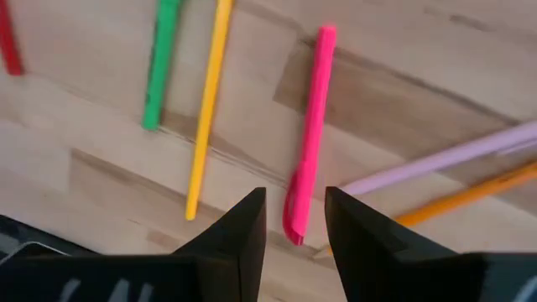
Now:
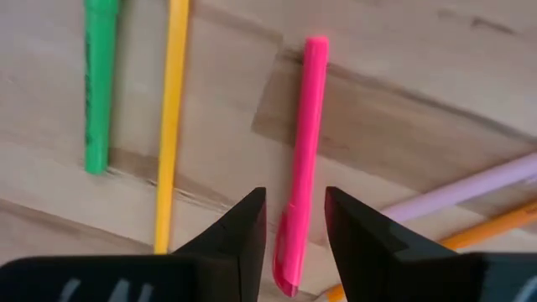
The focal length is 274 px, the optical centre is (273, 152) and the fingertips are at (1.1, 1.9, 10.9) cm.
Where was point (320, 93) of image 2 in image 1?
[327, 73]
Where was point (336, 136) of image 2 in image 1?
[340, 108]
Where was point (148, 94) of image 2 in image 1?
[195, 66]
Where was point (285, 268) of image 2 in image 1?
[294, 220]
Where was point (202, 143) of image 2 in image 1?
[233, 109]
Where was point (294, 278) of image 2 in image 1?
[301, 230]
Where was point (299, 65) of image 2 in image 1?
[312, 48]
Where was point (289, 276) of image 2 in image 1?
[297, 227]
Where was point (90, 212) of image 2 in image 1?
[140, 163]
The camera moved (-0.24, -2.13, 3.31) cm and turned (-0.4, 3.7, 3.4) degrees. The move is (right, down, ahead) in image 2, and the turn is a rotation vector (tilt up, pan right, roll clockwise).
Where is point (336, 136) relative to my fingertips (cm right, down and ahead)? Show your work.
Match in image 1: (340, 108)
Lens distortion: small
Corrected for the turn = (340, 108) rotated by (0.4, -3.7, -3.4) degrees = (319, 103)
Parallax in y = 103 - 136 = -33 px
Pixels from centre = 103 - 152 = -49 px
Depth = (focal length * move down - pixels from centre * move ahead) / parallax = (274 * (-2.13) - (-49) * 3.31) / (-33) = (-583.62 - (-162.19)) / (-33) = -421.43 / (-33) = 12.8 cm
Right of the camera = (x - centre x) * depth / focal length = (336 - 273) * 12.8 / 274 = 2.9 cm
Down from the camera = (y - centre y) * depth / focal length = (136 - 152) * 12.8 / 274 = -0.7 cm
Offset = (right, down, depth) - fingertips = (2.9, -0.7, 12.8) - (1.1, 1.9, 10.9) = (1.8, -2.6, 1.9) cm
Would the fingertips close on that exact spot? no
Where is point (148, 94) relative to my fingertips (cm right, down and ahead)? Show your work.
Match in image 1: (195, 66)
Lens distortion: small
Corrected for the turn = (195, 66) rotated by (0.4, -3.7, -3.4) degrees = (170, 67)
Parallax in y = 67 - 94 = -27 px
Pixels from centre = 67 - 152 = -85 px
Depth = (focal length * move down - pixels from centre * move ahead) / parallax = (274 * (-2.13) - (-85) * 3.31) / (-27) = (-583.62 - (-281.35)) / (-27) = -302.27 / (-27) = 11.2 cm
Right of the camera = (x - centre x) * depth / focal length = (148 - 273) * 11.2 / 274 = -5.1 cm
Down from the camera = (y - centre y) * depth / focal length = (94 - 152) * 11.2 / 274 = -2.4 cm
Offset = (right, down, depth) - fingertips = (-5.1, -2.4, 11.2) - (1.1, 1.9, 10.9) = (-6.2, -4.3, 0.3) cm
Would the fingertips close on that exact spot? no
